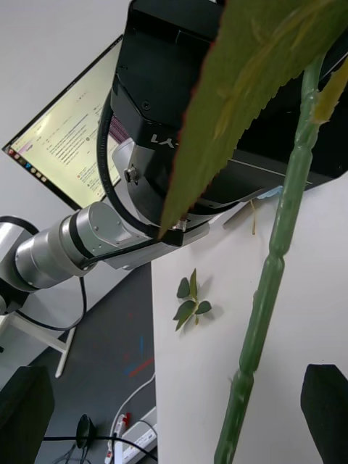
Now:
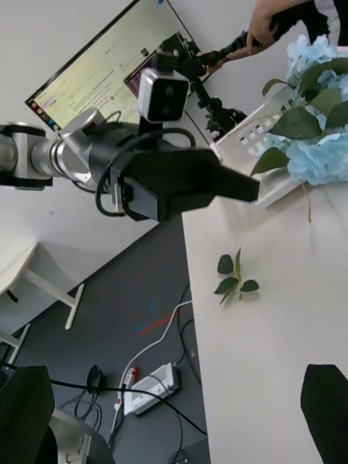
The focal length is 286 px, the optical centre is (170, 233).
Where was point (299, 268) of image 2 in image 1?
[249, 284]
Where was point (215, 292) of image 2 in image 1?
[174, 318]
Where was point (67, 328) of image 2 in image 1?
[57, 375]
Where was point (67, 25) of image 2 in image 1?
[42, 78]
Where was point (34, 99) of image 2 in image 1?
[11, 145]
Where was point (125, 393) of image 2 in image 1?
[116, 443]
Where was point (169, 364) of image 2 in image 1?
hidden
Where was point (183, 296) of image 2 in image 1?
hidden
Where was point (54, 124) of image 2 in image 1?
[31, 167]
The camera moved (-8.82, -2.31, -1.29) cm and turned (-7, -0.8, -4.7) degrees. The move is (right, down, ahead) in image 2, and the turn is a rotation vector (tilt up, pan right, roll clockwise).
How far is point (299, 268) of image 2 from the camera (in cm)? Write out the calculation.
Same point in image 1: (249, 284)
Lens distortion: small
Corrected for the turn = (249, 284) rotated by (7, 0.8, 4.7) degrees = (249, 255)
Disparity in x = 249 - 299 = -50 px
Pixels from centre = 249 - 170 = 79 px
Depth = (focal length × move right - pixels from centre × move ahead) / disparity = (286 × (-8.82) - 79 × (-1.29)) / (-50) = (-2522.52 - (-101.91)) / (-50) = -2420.61 / (-50) = 48.4 cm
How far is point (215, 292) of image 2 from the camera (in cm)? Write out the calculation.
Same point in image 1: (174, 318)
Lens distortion: small
Corrected for the turn = (174, 318) rotated by (7, 0.8, 4.7) degrees = (172, 281)
Disparity in x = 172 - 215 = -43 px
Pixels from centre = 172 - 170 = 2 px
Depth = (focal length × move right - pixels from centre × move ahead) / disparity = (286 × (-8.82) - 2 × (-1.29)) / (-43) = (-2522.52 - (-2.58)) / (-43) = -2519.94 / (-43) = 58.6 cm
